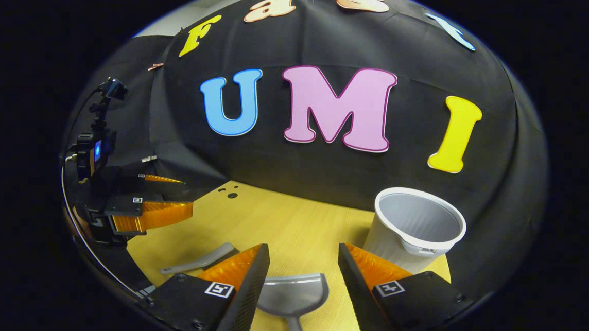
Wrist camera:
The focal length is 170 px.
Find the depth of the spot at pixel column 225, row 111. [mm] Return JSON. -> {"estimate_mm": 601}
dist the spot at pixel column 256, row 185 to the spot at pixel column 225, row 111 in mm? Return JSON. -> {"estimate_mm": 408}
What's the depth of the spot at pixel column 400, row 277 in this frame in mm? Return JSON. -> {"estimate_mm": 65}
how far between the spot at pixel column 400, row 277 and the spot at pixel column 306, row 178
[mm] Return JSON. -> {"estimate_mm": 560}
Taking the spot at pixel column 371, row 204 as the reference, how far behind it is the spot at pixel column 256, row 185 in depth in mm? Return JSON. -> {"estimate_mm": 193}
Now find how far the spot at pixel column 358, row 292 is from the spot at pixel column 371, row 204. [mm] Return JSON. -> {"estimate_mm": 572}
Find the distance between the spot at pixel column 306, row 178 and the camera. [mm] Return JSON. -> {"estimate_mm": 624}
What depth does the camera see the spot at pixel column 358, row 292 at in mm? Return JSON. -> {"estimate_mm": 66}
